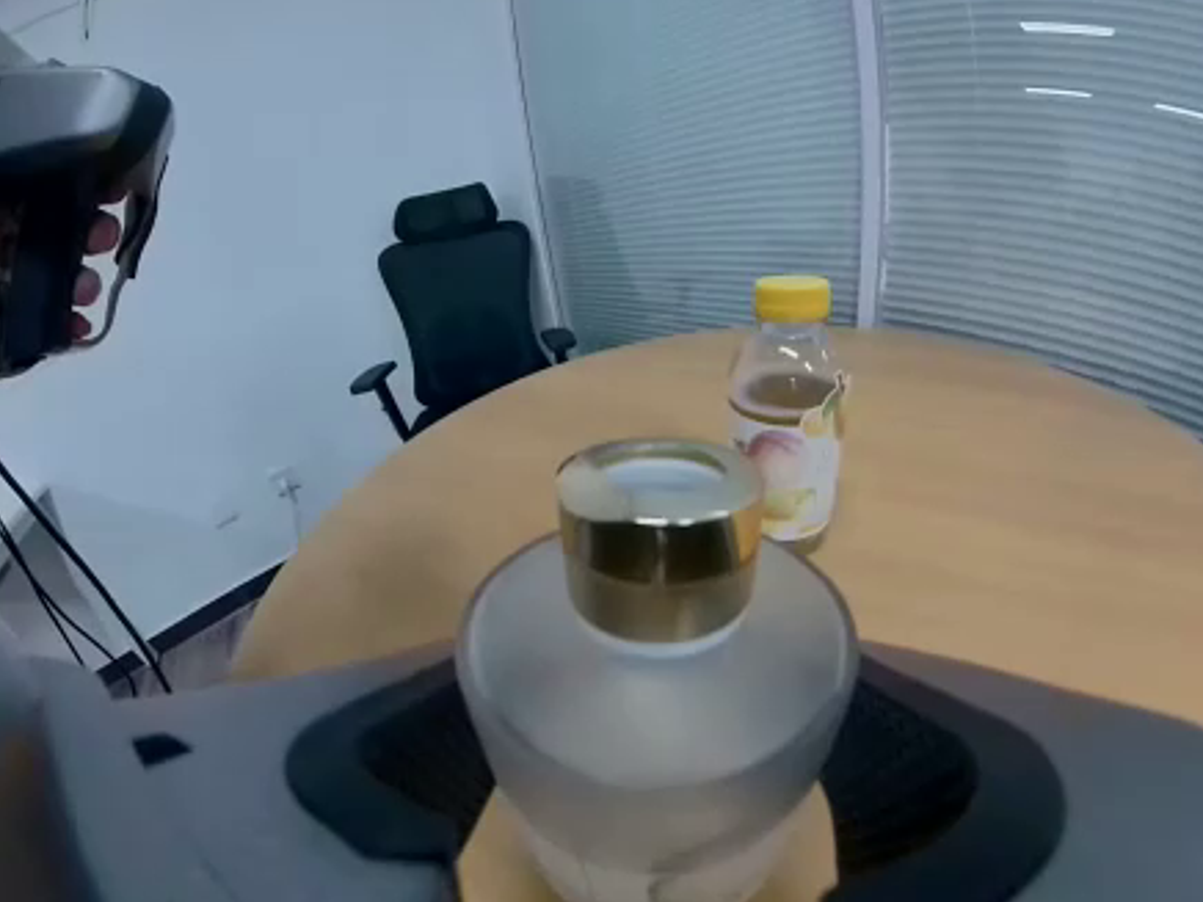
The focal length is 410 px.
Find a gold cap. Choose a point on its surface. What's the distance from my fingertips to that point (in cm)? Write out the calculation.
Where the fingertips would meet: pixel (631, 621), depth: about 10.7 cm
Gold cap: pixel (660, 522), depth: about 5.4 cm
Ahead = object depth - fingertip depth = 5.4 - 10.7 = -5.3 cm
Right of the fingertips: about 0.7 cm
Down from the fingertips: about -4.0 cm
Total distance = sqrt(ahead^2 + right^2 + down^2) = sqrt((-5.3)^2 + 0.7^2 + (-4.0)^2) = 6.7 cm
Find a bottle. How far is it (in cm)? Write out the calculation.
Pixel: (790, 390)
Opposite edges: (732, 413), (840, 413)
Size in pixels = 840 - 732 = 108 px
Actual size: about 5.8 cm
Distance from the camera = focal length * actual size / size in pixels = 410 * 5.8 / 108 = 22.0 cm
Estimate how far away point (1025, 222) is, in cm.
48.2
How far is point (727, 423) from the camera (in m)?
0.434
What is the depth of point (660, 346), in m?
0.713
